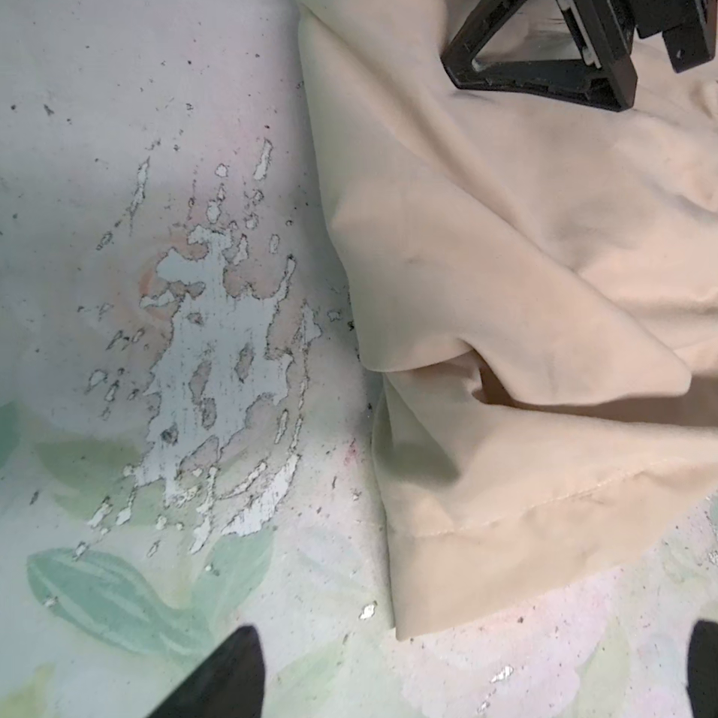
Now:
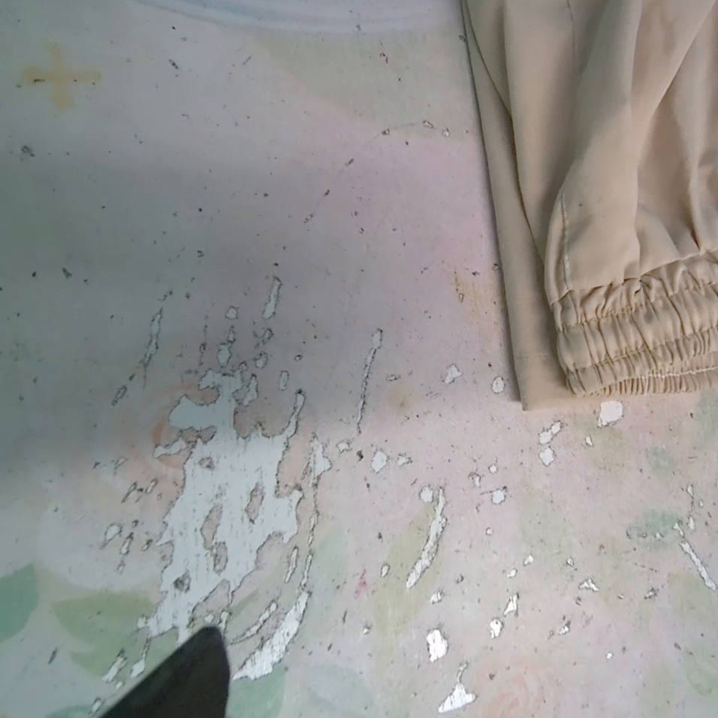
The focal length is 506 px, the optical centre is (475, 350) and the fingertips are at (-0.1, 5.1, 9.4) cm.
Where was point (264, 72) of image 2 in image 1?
out of view
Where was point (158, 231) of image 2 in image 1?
[145, 79]
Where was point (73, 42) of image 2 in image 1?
out of view
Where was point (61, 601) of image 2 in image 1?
[43, 443]
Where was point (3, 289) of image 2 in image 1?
out of view
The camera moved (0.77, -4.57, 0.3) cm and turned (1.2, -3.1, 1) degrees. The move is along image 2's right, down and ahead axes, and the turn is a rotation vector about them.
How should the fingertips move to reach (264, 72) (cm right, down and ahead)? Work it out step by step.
Same point in image 1: out of view, so can't triangulate
Estimated depth ≈ 21.4 cm
Right of the camera ≈ -8.9 cm
Down from the camera ≈ -11.0 cm
From the fingertips = (right, down, depth) - fingertips = (-8.9, -11.0, 21.4) - (-0.1, 5.1, 9.4) = (-8.8, -16.1, 12.0) cm
Is that point where the fingertips would close? no
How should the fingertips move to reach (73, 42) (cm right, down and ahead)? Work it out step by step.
Same point in image 1: out of view, so can't triangulate
Estimated depth ≈ 18.9 cm
Right of the camera ≈ -15.0 cm
Down from the camera ≈ -10.8 cm
From the fingertips = (right, down, depth) - fingertips = (-15.0, -10.8, 18.9) - (-0.1, 5.1, 9.4) = (-14.9, -15.9, 9.5) cm
Is that point where the fingertips would close? no
